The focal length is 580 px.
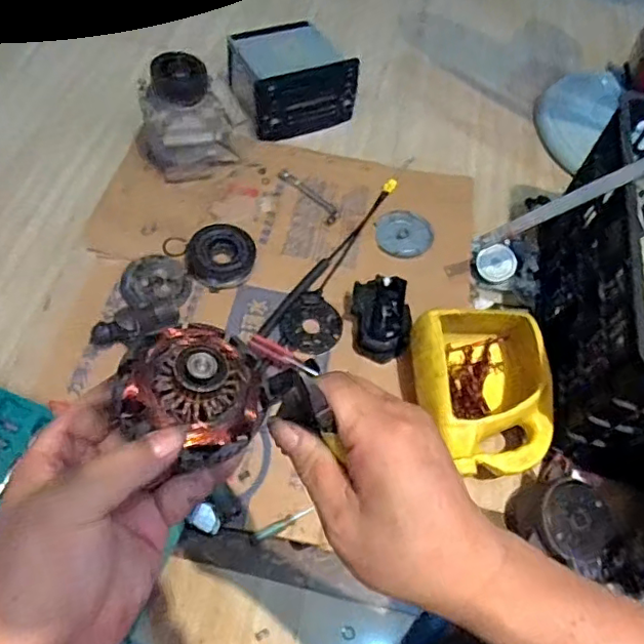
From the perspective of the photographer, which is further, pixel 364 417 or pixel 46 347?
pixel 46 347

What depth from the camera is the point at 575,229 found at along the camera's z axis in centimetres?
93.4

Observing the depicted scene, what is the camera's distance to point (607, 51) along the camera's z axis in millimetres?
1459

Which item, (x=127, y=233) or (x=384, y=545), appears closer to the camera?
(x=384, y=545)

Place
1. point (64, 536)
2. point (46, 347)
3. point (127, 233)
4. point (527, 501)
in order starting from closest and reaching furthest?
point (64, 536) < point (527, 501) < point (46, 347) < point (127, 233)

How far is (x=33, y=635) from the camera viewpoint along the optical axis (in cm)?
22.8

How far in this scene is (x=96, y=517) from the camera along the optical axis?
0.807 feet

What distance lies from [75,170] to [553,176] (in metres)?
0.926

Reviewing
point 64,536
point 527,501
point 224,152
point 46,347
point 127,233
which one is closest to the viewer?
point 64,536

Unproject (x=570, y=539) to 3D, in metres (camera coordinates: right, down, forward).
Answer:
(0.310, 0.272, 0.730)

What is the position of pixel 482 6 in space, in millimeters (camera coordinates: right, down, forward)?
(399, -784, 1455)

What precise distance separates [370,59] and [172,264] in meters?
0.728

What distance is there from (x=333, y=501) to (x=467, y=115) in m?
1.103

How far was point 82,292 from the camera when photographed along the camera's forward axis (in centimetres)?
89.4

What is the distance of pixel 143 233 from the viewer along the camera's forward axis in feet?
3.183

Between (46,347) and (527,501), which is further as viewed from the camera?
(46,347)

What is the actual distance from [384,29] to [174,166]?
67.5 cm

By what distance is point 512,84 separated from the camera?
1.327m

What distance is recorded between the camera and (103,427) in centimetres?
30.5

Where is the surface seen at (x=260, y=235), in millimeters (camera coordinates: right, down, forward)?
(-105, -149, 1009)

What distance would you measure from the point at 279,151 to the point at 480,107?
460 mm

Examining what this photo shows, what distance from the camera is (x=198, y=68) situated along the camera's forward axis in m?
0.947

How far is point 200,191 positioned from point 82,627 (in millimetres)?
888
